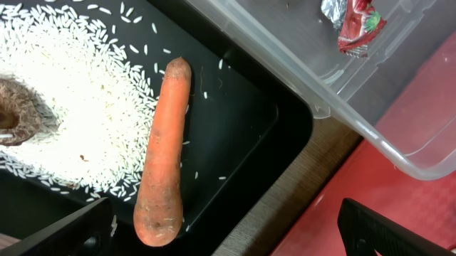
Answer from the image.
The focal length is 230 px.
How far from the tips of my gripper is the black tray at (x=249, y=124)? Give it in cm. 11.0 cm from the fingertips.
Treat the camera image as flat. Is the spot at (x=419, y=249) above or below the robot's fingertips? In the camera image, the spot at (x=419, y=249) is below the robot's fingertips.
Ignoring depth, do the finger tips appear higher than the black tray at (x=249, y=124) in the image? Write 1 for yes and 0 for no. 0.
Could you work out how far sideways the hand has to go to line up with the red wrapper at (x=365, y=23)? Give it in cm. 9.4 cm to the right, approximately.
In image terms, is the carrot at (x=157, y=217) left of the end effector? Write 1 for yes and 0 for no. 1
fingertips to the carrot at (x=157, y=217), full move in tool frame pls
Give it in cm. Move 5.2 cm to the left, 6.2 cm down and 5.3 cm forward.
